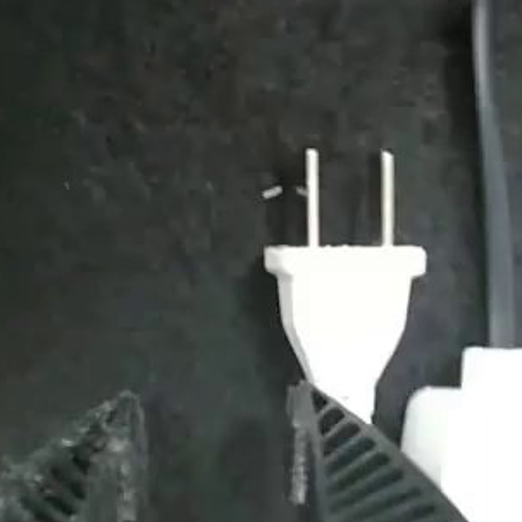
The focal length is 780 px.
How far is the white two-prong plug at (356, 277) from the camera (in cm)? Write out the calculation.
Physical size ≈ 2.4 cm
Opposite edges: (268, 246), (409, 297)
Size in pixels = √((409 - 268)² + (297 - 246)²) = 150 px
Depth = focal length × physical size / size in pixels = 780 × 2.4 / 150 = 12.5 cm
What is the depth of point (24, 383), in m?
0.125
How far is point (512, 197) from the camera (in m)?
0.135
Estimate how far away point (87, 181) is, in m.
0.122
